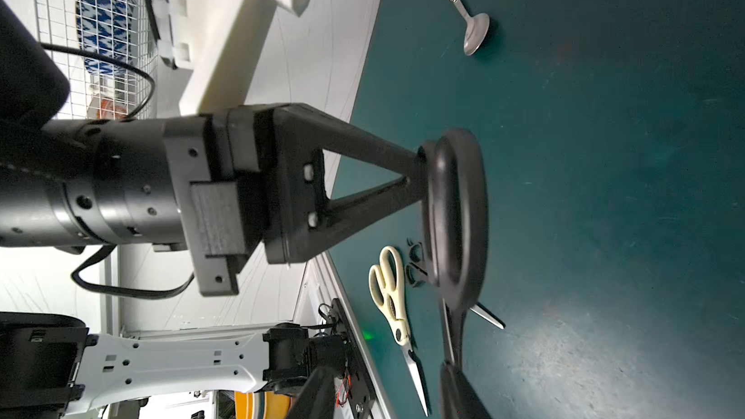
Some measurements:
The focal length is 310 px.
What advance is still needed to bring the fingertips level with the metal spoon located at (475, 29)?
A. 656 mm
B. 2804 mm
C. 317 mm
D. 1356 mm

C

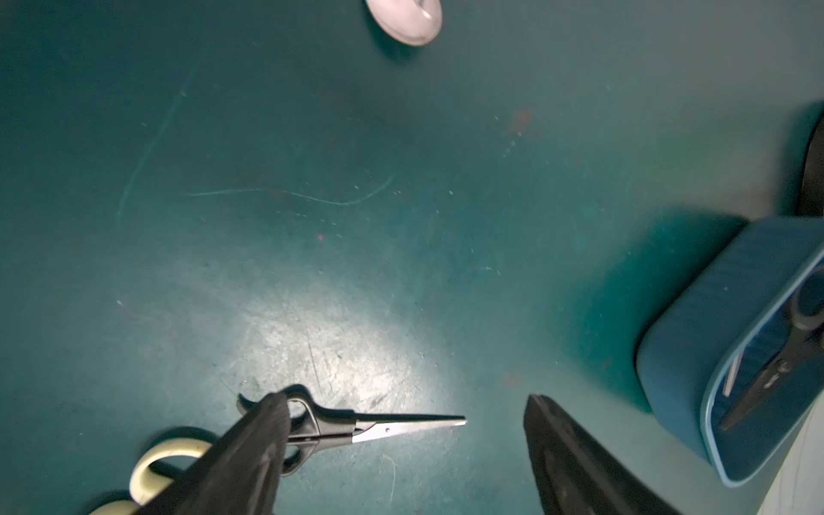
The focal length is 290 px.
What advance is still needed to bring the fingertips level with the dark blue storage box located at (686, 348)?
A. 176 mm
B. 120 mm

B

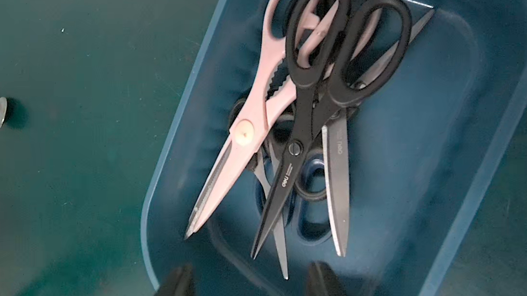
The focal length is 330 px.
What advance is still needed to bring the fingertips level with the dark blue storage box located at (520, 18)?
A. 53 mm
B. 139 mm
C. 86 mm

C

